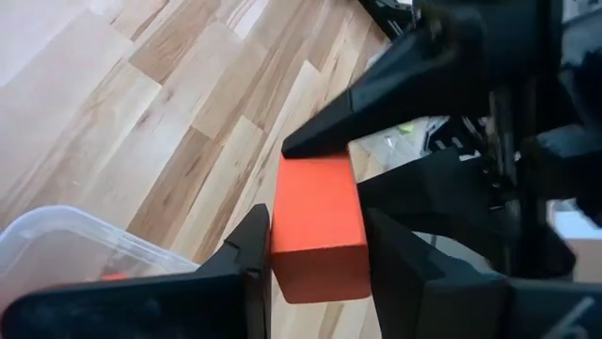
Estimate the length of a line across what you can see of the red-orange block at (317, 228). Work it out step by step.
Physical span ≈ 5.3 cm
Edge pixels: (313, 158), (322, 302)
Span in the image = √((322 - 313)² + (302 - 158)²) = 144 px
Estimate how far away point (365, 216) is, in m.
0.102
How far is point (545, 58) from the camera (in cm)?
9.1
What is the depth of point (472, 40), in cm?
8.8
